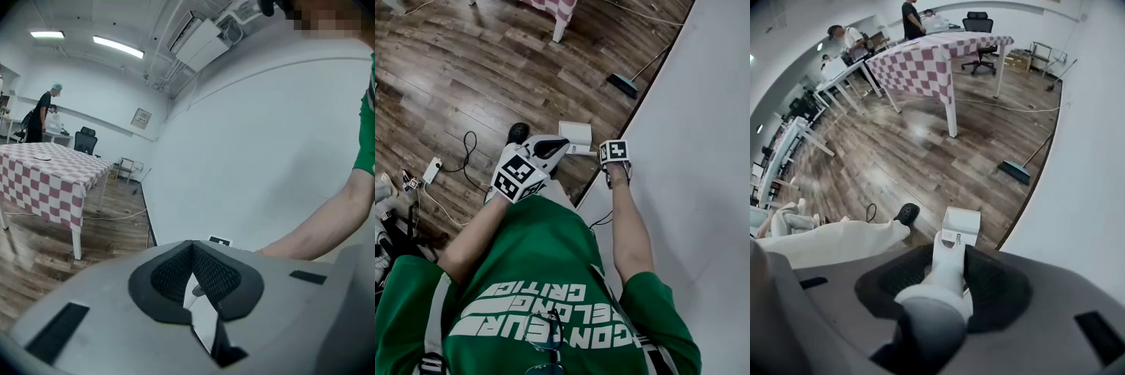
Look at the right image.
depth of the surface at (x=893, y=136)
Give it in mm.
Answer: I'd estimate 1223 mm.
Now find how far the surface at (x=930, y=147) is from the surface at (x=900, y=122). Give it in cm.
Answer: roughly 61.0 cm
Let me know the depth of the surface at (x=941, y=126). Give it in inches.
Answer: Looks like 44.2 in.
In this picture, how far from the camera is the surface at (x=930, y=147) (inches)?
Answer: I'd estimate 41.7 in.
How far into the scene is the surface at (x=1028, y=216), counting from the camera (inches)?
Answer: Maybe 22.9 in.
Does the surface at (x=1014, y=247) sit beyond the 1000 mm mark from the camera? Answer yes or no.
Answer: no
